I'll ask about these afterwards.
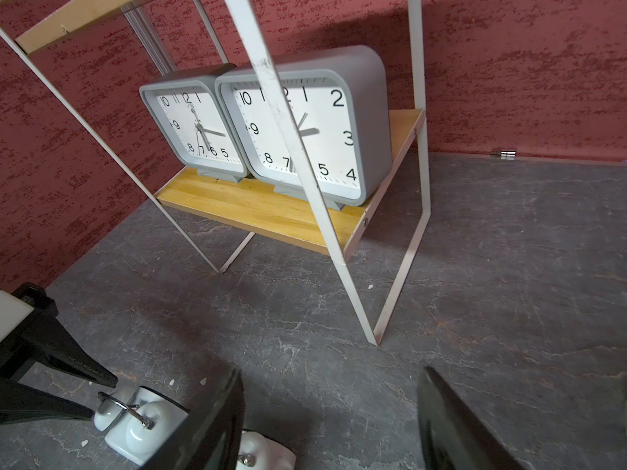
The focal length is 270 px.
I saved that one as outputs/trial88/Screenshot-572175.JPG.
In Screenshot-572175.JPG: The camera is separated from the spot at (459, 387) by 10.5 inches.
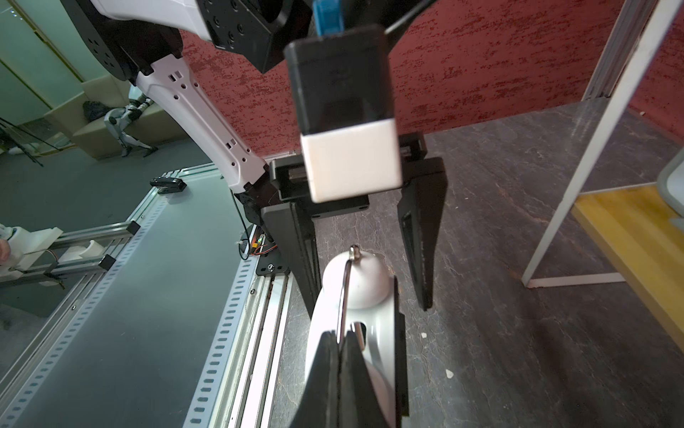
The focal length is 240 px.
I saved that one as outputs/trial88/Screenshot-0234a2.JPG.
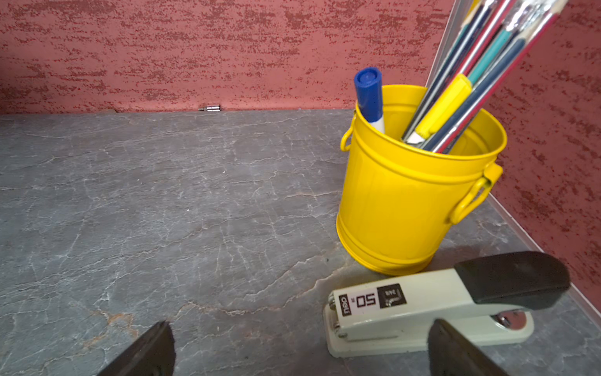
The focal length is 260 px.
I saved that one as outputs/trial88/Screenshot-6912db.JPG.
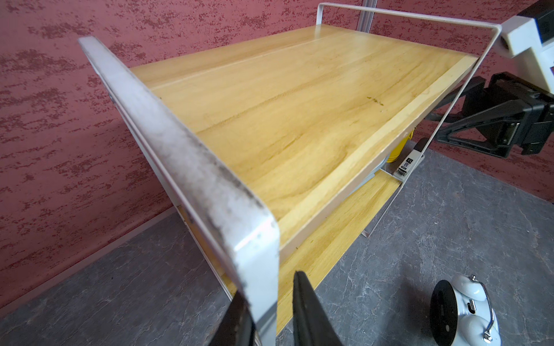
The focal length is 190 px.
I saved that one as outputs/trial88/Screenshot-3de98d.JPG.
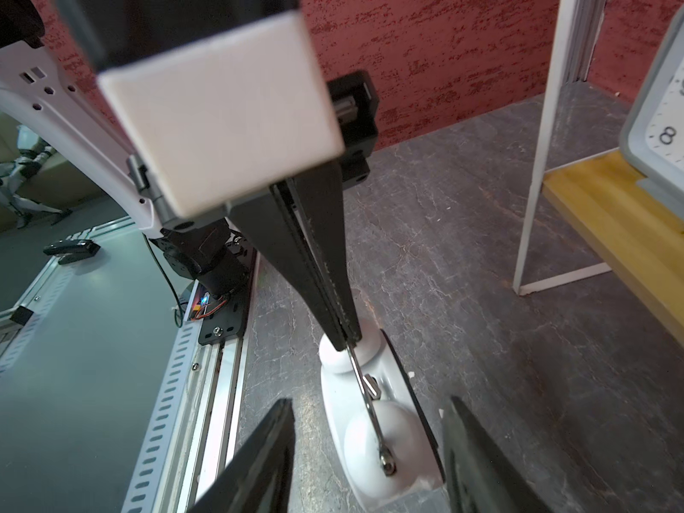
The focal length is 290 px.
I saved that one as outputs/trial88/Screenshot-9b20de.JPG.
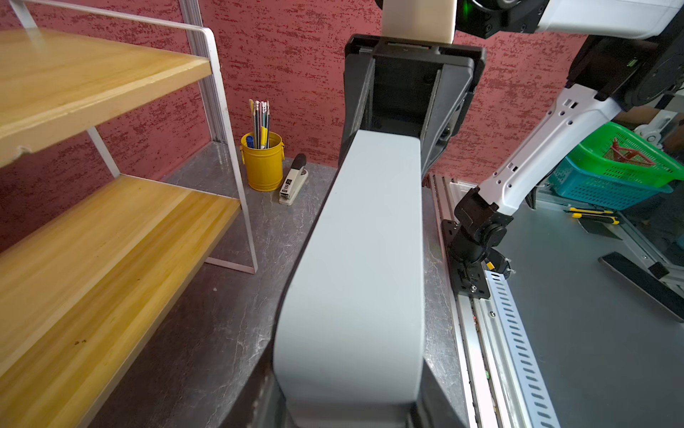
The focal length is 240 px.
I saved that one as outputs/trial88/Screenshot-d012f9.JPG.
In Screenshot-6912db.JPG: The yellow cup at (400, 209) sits 7.1 inches from the camera.
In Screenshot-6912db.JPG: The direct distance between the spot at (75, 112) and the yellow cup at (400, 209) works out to 20.1 inches.
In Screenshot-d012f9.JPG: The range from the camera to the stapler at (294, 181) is 24.1 inches.
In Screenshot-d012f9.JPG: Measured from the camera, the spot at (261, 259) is 19.1 inches away.
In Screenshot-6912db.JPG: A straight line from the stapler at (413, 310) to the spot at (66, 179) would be 14.1 inches long.
